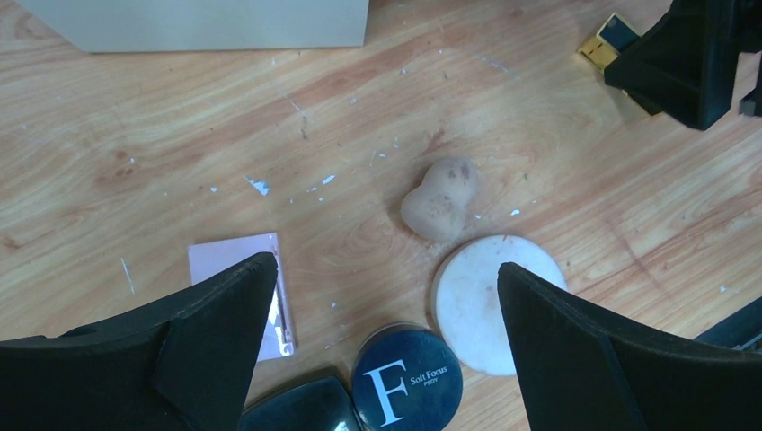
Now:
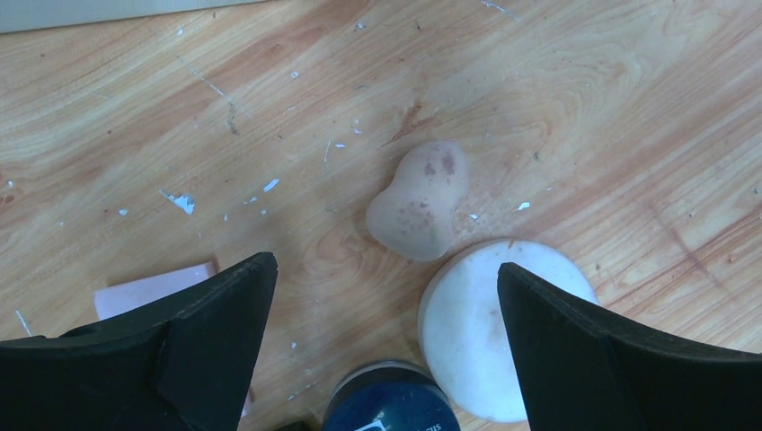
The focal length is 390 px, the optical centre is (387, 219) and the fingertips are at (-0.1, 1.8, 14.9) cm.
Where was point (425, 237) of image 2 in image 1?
[447, 220]
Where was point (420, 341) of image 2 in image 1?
[433, 308]
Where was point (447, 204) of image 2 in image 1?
[462, 199]
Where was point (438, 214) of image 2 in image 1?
[457, 205]
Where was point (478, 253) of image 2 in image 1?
[480, 242]
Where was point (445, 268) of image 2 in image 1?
[455, 253]
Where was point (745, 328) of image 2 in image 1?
[677, 320]
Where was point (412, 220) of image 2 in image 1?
[438, 208]
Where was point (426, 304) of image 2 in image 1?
[438, 280]
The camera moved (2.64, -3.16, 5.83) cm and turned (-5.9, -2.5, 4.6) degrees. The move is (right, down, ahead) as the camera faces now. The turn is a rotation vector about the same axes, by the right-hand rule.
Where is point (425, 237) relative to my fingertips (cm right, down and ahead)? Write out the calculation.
In image 1: (447, 220)
Lens distortion: small
With the camera's turn undone = (447, 220) rotated by (5.9, 2.5, -4.6) degrees = (463, 174)
Disparity in y = 174 − 237 = -63 px
Pixels from centre = 174 − 219 = -45 px
Depth = (focal length × move down − pixels from centre × move ahead) ÷ disparity = (390 × (-3.16) − (-45) × 5.83) ÷ (-63) = (-1232.4 − (-262.35)) ÷ (-63) = -970.05 ÷ (-63) = 15.4 cm
Right of the camera = (x − centre x) × depth ÷ focal length = (425 − 387) × 15.4 ÷ 390 = 1.5 cm
Down from the camera = (y − centre y) × depth ÷ focal length = (237 − 219) × 15.4 ÷ 390 = 0.7 cm
Offset = (right, down, depth) − fingertips = (1.5, 0.7, 15.4) − (-0.1, 1.8, 14.9) = (1.6, -1.1, 0.5) cm
Is that point where the fingertips would close? maybe
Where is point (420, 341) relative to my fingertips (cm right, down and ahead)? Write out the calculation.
In image 1: (433, 308)
Lens distortion: small
With the camera's turn undone = (433, 308) rotated by (5.9, 2.5, -4.6) degrees = (455, 262)
Disparity in y = 262 − 341 = -79 px
Pixels from centre = 262 − 219 = 43 px
Depth = (focal length × move down − pixels from centre × move ahead) ÷ disparity = (390 × (-3.16) − 43 × 5.83) ÷ (-79) = (-1232.4 − 250.69) ÷ (-79) = -1483.09 ÷ (-79) = 18.8 cm
Right of the camera = (x − centre x) × depth ÷ focal length = (420 − 387) × 18.8 ÷ 390 = 1.6 cm
Down from the camera = (y − centre y) × depth ÷ focal length = (341 − 219) × 18.8 ÷ 390 = 5.9 cm
Offset = (right, down, depth) − fingertips = (1.6, 5.9, 18.8) − (-0.1, 1.8, 14.9) = (1.7, 4.1, 3.9) cm
Is that point where the fingertips would close? no
